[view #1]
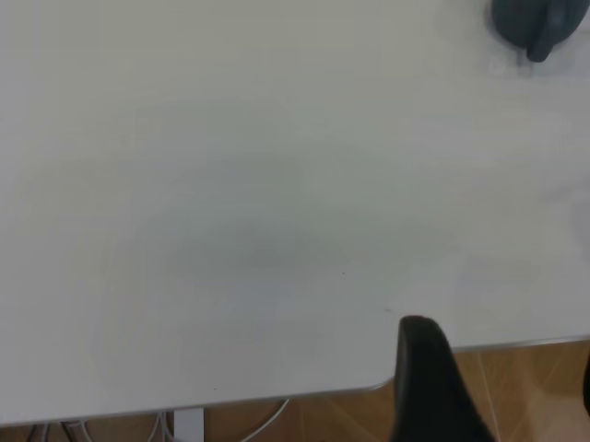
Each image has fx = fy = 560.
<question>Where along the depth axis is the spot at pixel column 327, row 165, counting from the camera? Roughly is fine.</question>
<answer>21 in</answer>
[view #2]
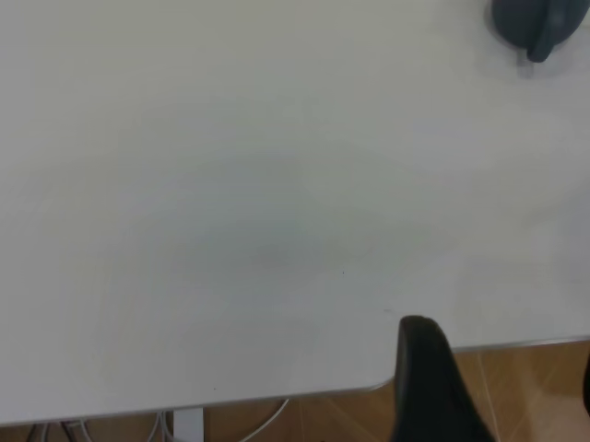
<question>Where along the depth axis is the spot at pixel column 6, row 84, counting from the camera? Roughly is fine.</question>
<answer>22 in</answer>
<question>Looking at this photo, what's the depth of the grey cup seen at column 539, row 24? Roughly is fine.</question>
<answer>21 in</answer>
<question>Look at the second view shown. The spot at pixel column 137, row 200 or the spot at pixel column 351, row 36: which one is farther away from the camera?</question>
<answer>the spot at pixel column 351, row 36</answer>
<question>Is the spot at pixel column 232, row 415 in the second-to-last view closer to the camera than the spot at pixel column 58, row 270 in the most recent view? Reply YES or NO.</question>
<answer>NO</answer>
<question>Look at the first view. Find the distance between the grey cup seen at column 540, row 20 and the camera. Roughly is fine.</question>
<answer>21 in</answer>
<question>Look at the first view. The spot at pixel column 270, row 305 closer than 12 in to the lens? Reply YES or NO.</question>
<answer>NO</answer>
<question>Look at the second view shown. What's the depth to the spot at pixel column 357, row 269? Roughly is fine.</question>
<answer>19 in</answer>
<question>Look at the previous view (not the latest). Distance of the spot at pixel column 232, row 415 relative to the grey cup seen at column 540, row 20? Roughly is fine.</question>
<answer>43 in</answer>
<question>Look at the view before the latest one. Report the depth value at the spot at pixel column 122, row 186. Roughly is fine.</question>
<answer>20 in</answer>
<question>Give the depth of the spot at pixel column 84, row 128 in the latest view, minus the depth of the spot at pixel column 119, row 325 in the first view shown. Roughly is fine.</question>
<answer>3 in</answer>
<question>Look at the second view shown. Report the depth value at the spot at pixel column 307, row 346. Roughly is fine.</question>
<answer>18 in</answer>
